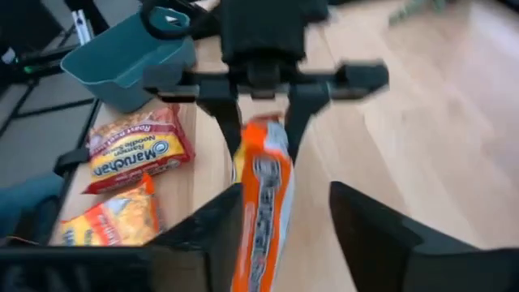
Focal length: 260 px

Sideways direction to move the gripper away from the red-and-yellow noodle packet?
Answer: right
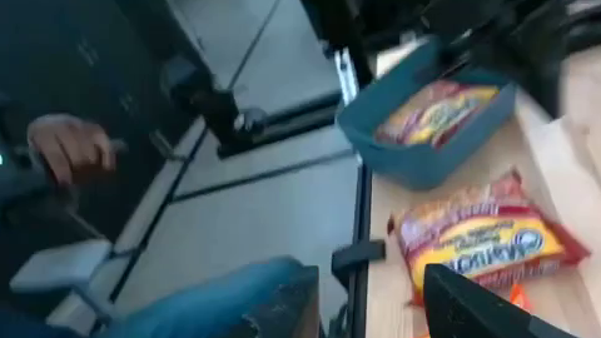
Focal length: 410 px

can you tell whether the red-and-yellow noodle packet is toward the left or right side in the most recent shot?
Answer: right
